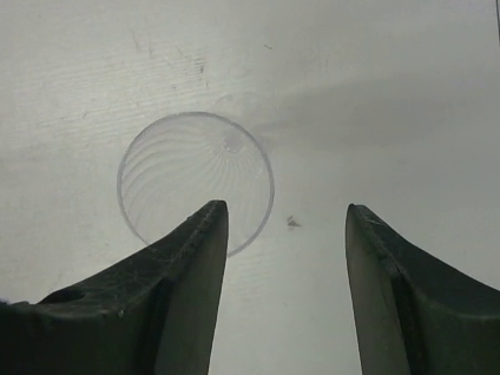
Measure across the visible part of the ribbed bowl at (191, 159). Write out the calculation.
True size ≈ 12.3 cm
Edge pixels: (119, 169), (274, 191)
Size in the image = sqrt((274 - 119)^2 + (191 - 169)^2) = 157 px
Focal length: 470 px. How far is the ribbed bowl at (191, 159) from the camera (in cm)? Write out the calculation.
Depth = focal length * true size / size in the image = 470 * 12.3 / 157 = 36.8 cm
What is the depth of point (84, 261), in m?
0.373
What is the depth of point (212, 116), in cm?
35.9
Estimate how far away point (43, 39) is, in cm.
34.4
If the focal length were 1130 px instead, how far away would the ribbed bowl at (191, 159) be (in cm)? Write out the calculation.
Depth = focal length * true size / size in the image = 1130 * 12.3 / 157 = 88.5 cm
